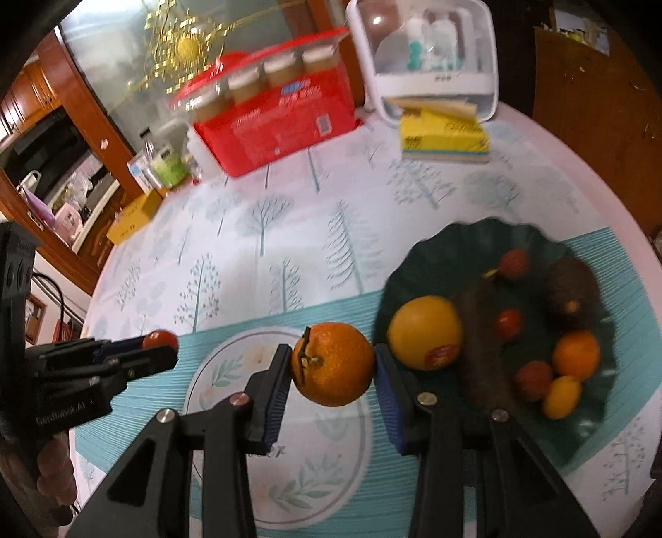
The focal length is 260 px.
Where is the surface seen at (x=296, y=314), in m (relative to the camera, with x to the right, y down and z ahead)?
(-0.035, 0.029, 0.247)

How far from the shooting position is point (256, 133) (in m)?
0.37

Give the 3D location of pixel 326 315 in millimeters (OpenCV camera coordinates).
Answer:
(-5, 29, 237)

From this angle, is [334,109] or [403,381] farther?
[334,109]

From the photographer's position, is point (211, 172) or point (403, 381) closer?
point (403, 381)

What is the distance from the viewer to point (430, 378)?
17.2 cm

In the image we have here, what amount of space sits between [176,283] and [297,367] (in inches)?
12.45

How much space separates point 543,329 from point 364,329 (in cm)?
16.5

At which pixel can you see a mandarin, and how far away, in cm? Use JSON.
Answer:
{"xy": [333, 364], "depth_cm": 10.1}

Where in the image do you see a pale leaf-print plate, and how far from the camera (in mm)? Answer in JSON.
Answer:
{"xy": [215, 373], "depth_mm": 235}

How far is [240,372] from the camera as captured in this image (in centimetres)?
22.8

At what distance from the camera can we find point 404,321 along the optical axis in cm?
16.4

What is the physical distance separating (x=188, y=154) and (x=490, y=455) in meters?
0.69

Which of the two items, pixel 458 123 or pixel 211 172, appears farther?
pixel 211 172

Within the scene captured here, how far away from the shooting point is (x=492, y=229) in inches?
8.20

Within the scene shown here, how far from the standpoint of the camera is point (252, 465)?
17.5 cm

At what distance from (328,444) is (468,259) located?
20.5cm

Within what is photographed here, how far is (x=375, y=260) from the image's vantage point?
25.5 cm

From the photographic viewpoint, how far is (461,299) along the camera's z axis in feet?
0.57
